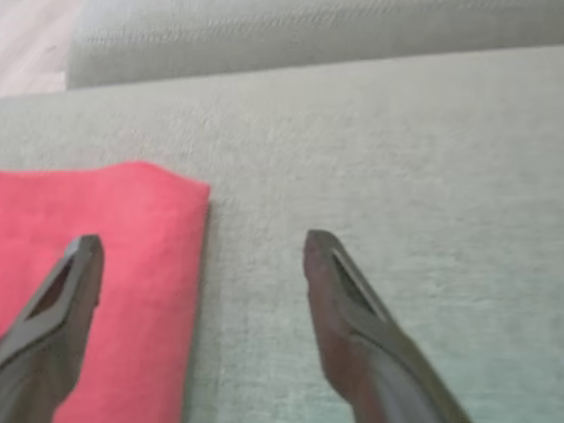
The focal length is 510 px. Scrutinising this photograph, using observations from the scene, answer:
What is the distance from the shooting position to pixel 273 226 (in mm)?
196

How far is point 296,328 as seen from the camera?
16.2cm

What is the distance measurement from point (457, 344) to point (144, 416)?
91mm

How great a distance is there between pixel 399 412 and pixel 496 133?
0.622ft

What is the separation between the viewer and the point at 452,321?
0.530 feet

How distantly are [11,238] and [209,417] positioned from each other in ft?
0.273

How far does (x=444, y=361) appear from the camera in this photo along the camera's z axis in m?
0.152

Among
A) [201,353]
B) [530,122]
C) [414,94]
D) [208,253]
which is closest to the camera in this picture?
[201,353]

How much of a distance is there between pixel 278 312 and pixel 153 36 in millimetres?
389

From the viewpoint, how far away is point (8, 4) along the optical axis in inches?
61.71

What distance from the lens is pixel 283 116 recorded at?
262mm

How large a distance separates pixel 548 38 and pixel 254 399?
0.431m

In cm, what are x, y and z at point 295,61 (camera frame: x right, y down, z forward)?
(1.2, -13.7, 46.9)

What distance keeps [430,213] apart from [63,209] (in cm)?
13.2

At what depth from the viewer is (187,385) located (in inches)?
5.87

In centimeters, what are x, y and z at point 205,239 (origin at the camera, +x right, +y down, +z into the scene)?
(-2.9, 1.1, 19.3)

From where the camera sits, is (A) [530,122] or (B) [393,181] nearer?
(B) [393,181]

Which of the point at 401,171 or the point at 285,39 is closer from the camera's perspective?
the point at 401,171

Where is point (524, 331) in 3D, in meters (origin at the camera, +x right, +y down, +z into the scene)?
(0.069, 0.035, 0.158)

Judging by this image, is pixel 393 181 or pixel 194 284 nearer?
pixel 194 284

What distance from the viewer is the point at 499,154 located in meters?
0.221

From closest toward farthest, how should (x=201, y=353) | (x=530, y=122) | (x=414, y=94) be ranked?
(x=201, y=353) < (x=530, y=122) < (x=414, y=94)

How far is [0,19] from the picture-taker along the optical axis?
4.888 ft
